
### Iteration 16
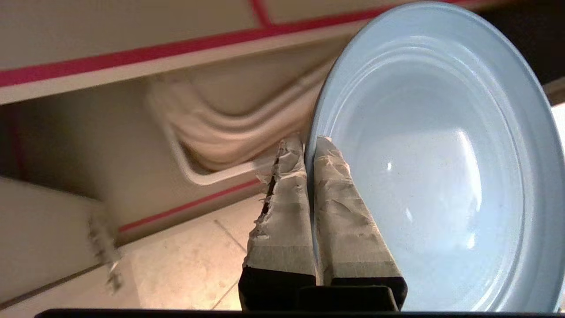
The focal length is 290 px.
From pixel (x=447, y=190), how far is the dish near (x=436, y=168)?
18 mm

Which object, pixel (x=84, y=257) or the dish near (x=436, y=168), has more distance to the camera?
pixel (x=84, y=257)

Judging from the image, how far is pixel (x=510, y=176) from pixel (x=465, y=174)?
36 mm


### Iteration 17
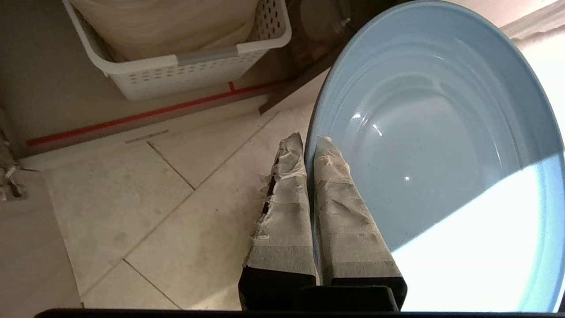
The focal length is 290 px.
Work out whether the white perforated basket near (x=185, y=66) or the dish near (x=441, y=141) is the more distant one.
the white perforated basket


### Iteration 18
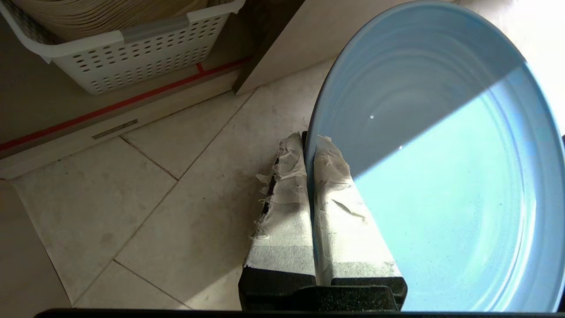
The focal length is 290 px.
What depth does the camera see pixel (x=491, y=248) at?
178 mm

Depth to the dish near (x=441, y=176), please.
175 mm

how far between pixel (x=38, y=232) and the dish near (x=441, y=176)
594 mm


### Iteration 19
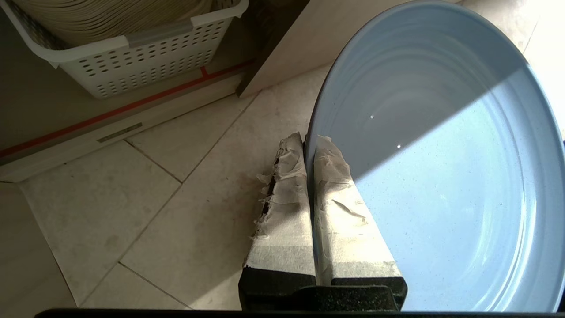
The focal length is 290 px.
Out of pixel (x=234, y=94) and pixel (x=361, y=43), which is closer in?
pixel (x=361, y=43)

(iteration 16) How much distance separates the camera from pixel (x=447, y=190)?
192 mm

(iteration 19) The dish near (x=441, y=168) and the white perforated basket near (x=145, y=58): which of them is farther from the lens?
the white perforated basket

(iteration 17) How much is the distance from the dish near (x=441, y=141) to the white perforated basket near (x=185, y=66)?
310 mm

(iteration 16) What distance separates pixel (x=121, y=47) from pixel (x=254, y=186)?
441 mm

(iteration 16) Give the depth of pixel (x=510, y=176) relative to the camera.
202 mm

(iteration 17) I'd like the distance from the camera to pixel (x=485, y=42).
162 mm

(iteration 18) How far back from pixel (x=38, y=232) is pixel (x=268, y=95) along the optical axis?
191 mm

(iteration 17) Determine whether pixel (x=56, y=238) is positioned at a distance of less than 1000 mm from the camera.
yep

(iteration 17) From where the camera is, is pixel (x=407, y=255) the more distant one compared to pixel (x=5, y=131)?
nope

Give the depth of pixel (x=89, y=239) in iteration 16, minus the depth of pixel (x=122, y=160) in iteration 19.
-151 mm

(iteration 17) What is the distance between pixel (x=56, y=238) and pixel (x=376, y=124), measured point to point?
503 mm

